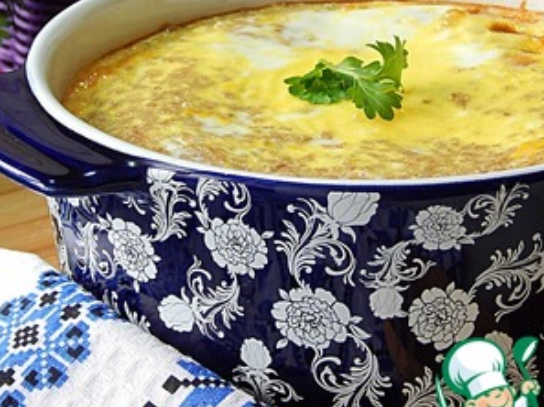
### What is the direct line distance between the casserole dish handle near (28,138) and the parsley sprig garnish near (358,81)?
~114 mm

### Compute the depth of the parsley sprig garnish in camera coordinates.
It's 739 mm away.

